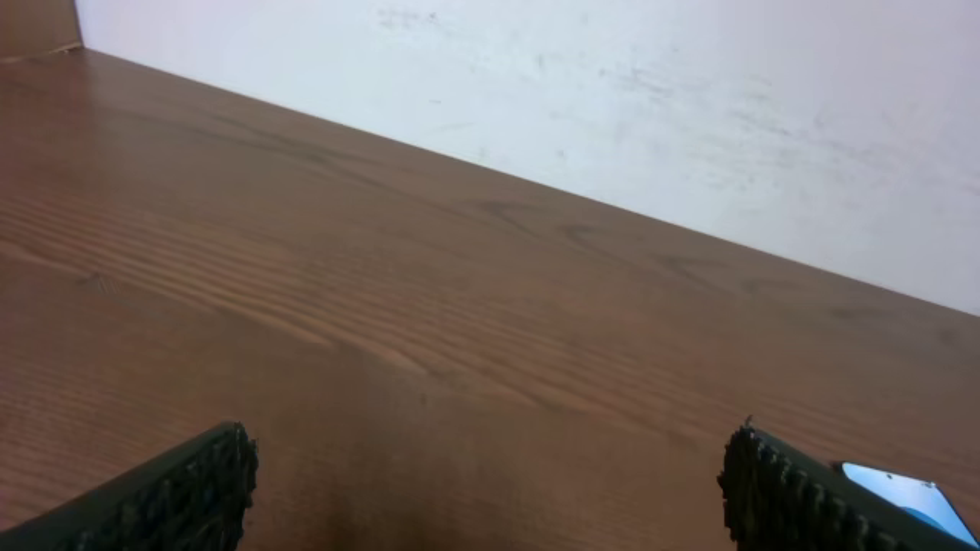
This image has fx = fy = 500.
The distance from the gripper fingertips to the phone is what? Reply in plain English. 37.6 cm, roughly.
